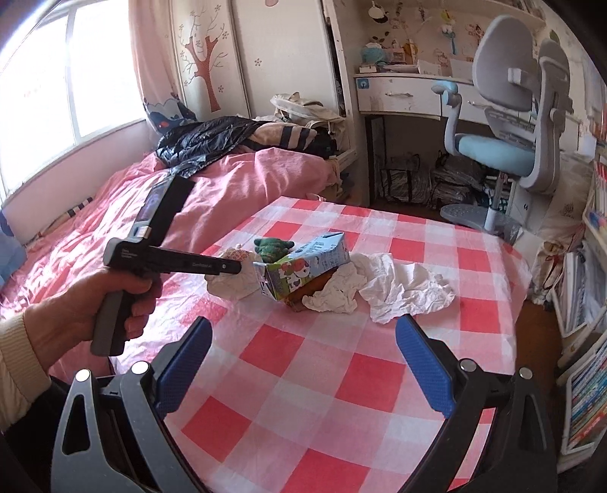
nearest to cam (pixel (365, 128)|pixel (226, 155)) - pixel (226, 155)
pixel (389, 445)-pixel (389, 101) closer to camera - pixel (389, 445)
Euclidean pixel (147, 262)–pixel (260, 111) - 52.9 in
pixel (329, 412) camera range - 6.9 in
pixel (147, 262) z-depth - 7.1 in
